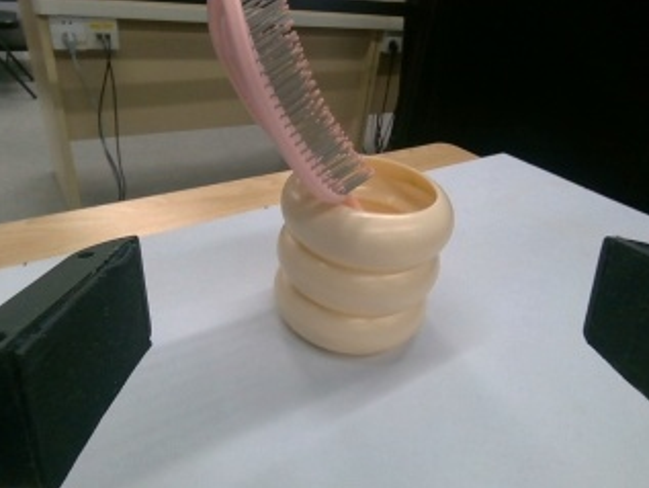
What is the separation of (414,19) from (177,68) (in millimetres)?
783

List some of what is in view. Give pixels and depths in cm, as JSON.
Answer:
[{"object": "cream ribbed cup", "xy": [361, 267], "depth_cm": 24.0}, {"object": "pink hairbrush", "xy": [287, 93], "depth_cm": 19.1}]

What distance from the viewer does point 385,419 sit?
24.7 centimetres

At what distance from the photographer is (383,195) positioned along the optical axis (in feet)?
1.002

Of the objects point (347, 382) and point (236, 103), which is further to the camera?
point (236, 103)

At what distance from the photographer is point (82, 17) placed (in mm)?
1217

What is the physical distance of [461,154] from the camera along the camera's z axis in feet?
2.186

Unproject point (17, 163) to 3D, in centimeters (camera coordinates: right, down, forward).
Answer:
(-135.9, -35.8, 193.6)

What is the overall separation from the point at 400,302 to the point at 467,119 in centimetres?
126.2

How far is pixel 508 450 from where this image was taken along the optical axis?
240mm

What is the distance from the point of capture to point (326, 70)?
1734mm

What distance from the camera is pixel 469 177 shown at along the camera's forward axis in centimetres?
54.9

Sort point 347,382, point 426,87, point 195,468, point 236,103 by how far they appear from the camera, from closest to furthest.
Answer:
point 195,468, point 347,382, point 426,87, point 236,103

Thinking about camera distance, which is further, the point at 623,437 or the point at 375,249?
the point at 623,437

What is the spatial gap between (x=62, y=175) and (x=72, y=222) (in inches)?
51.68

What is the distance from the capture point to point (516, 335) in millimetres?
319

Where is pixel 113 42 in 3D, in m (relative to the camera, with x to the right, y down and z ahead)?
(-0.617, -0.591, 1.285)

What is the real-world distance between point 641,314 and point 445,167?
51.1 centimetres
